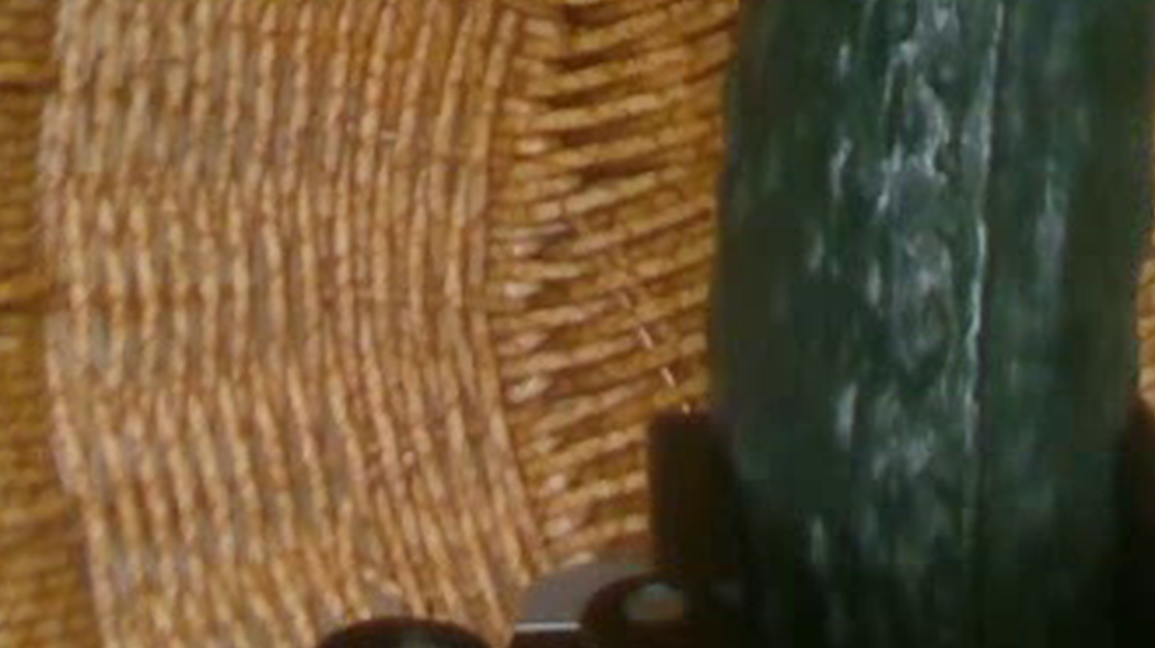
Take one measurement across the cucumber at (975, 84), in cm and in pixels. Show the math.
Physical span ≈ 3.1 cm
Opposite edges: (737, 64), (1152, 99)
Apparent span = sqrt((1152 - 737)^2 + (99 - 64)^2) = 416 px
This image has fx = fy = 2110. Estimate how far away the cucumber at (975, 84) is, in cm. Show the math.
Depth = focal length * physical span / apparent span = 2110 * 3.1 / 416 = 15.7 cm
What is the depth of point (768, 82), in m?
0.162
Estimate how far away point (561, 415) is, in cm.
25.8
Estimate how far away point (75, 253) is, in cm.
24.4
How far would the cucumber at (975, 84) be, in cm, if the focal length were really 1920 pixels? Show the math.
Depth = focal length * physical span / apparent span = 1920 * 3.1 / 416 = 14.3 cm
